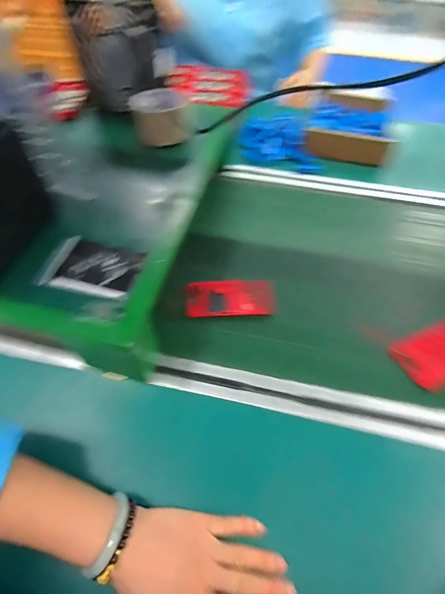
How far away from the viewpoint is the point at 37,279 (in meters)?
0.341

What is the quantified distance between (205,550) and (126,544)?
72 millimetres

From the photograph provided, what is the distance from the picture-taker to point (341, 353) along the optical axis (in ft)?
1.461

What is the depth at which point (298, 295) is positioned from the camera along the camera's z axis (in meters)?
0.584

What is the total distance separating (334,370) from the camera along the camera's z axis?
443 mm

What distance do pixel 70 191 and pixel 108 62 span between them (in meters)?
0.242

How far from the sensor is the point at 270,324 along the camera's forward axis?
0.475 metres

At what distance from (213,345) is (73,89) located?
0.532m

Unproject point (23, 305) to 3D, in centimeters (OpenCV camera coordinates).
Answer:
(-20.9, 0.9, 32.0)

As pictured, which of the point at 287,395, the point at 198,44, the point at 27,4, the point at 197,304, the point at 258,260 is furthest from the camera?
the point at 27,4

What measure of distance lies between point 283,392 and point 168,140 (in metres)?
0.413

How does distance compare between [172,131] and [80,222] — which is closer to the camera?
[80,222]

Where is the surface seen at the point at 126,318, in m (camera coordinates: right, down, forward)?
(-0.101, 0.023, 0.320)

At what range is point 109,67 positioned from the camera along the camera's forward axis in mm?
500

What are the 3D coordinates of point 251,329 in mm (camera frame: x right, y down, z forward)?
(44, 50, 466)

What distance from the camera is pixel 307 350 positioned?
0.459 metres

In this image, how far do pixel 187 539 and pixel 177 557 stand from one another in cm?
1.5

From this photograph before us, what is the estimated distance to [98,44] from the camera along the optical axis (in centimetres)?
47.7

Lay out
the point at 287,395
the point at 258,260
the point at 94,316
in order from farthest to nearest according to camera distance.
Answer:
the point at 258,260 → the point at 287,395 → the point at 94,316

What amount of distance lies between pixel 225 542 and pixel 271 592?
0.180 ft

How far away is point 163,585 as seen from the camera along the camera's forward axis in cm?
26.3

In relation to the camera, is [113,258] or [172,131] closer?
[113,258]

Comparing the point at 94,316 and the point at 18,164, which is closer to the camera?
the point at 94,316
